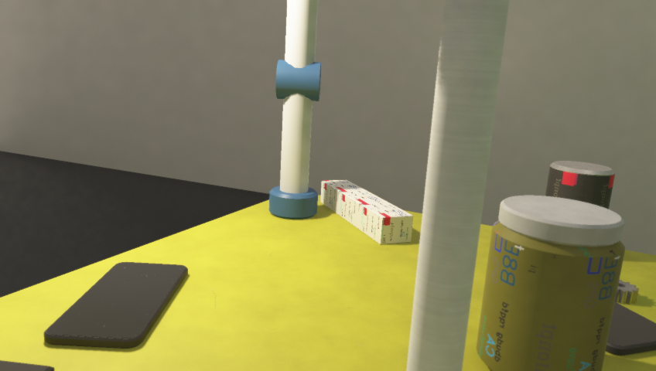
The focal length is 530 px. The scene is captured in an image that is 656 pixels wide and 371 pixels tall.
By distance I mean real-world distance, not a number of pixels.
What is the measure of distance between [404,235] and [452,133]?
440mm

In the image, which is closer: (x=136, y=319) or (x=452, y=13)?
(x=452, y=13)

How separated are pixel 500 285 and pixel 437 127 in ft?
0.577

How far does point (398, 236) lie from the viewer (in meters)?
0.665

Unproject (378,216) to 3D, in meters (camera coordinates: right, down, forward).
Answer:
(0.063, 0.038, 0.659)

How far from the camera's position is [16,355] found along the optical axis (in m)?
0.376

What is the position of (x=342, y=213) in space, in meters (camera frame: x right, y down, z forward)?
(0.021, 0.041, 0.763)

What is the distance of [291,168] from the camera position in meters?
0.737

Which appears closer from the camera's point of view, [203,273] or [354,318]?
[354,318]

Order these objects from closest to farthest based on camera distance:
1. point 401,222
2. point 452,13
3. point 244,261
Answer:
point 452,13, point 244,261, point 401,222

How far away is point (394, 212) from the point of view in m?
0.672

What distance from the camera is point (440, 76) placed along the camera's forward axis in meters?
0.241

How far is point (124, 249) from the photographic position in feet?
7.804

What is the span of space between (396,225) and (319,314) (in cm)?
22.4

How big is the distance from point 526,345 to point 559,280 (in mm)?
52

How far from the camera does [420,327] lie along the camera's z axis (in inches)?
10.41

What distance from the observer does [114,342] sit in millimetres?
391
